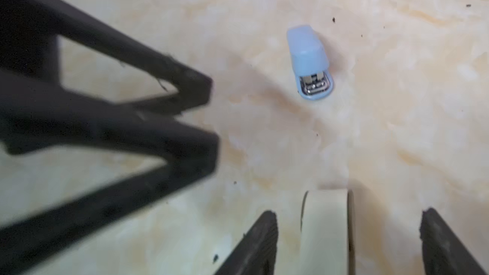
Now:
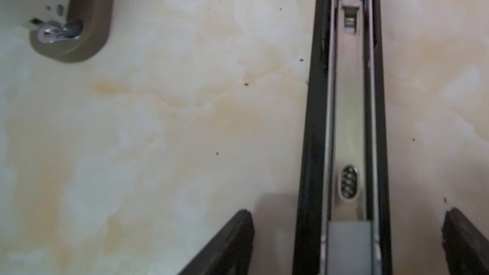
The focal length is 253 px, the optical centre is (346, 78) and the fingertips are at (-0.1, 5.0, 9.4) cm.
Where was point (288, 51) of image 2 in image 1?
out of view
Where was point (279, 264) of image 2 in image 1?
out of view
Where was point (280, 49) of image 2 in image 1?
out of view
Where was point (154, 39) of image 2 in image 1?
[437, 132]
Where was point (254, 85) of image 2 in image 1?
out of view
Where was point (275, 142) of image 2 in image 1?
out of view
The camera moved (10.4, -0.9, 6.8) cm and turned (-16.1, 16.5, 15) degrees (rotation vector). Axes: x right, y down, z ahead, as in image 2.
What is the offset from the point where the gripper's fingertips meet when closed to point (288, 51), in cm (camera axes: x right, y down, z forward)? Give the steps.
Match in image 1: out of view, so can't triangulate
Depth by eye ≈ 12.3 cm
Right of the camera = (x − centre x) × depth ÷ focal length = (288 − 346) × 12.3 ÷ 253 = -2.8 cm
Down from the camera = (y − centre y) × depth ÷ focal length = (51 − 78) × 12.3 ÷ 253 = -1.3 cm
Offset = (right, down, depth) − fingertips = (-2.8, -1.3, 12.3) − (-0.1, 5.0, 9.4) = (-2.7, -6.3, 2.9) cm
Would closing now pinch that exact spot? no
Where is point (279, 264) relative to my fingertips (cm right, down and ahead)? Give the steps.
Match in image 1: out of view, so can't triangulate
Depth by eye ≈ 9.6 cm
Right of the camera ≈ -2.5 cm
Down from the camera ≈ 6.6 cm
Offset = (right, down, depth) − fingertips = (-2.5, 6.6, 9.6) − (-0.1, 5.0, 9.4) = (-2.4, 1.6, 0.2) cm
Would closing now pinch that exact spot? maybe
